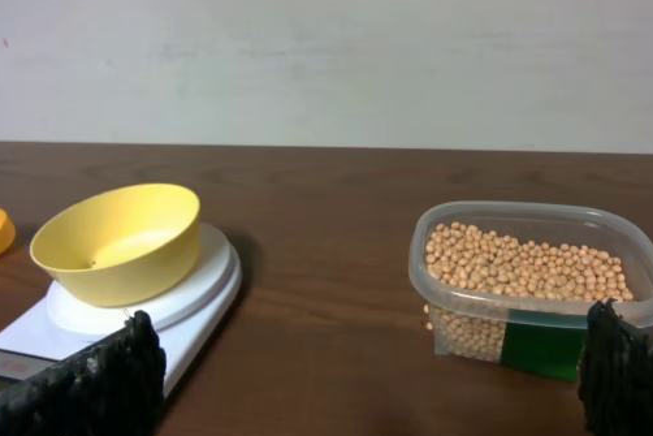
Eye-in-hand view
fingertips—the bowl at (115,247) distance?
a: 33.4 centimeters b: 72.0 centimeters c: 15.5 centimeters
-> a
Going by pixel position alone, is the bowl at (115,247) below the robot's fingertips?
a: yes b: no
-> b
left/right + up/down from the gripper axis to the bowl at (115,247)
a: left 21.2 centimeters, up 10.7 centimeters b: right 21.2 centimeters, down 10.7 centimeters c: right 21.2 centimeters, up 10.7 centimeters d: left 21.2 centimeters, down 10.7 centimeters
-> d
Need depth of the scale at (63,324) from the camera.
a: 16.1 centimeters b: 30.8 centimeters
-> b
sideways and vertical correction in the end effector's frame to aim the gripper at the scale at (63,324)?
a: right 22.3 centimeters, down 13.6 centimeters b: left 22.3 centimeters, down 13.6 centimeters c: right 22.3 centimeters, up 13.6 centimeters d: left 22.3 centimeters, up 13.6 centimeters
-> b
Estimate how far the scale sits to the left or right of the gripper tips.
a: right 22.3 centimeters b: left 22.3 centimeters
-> b
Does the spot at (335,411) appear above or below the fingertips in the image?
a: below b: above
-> a
